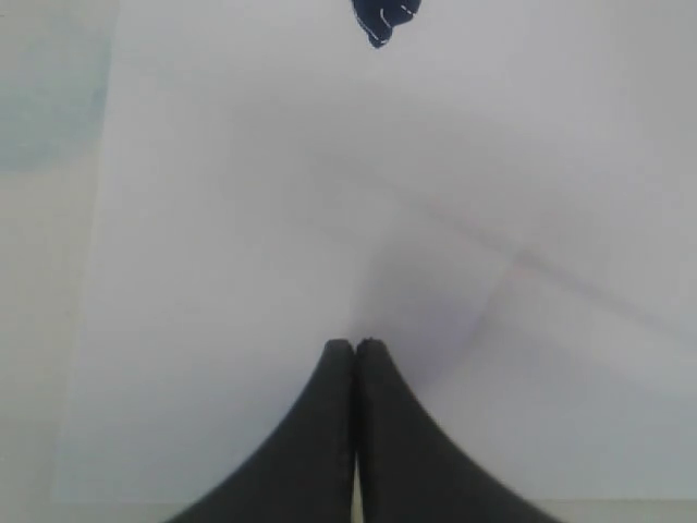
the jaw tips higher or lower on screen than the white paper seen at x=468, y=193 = Lower.
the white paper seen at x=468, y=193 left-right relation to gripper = Right.
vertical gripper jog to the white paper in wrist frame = Up: 3.2 centimetres.
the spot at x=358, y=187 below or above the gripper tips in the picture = Above.
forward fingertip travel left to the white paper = 4.0 centimetres.
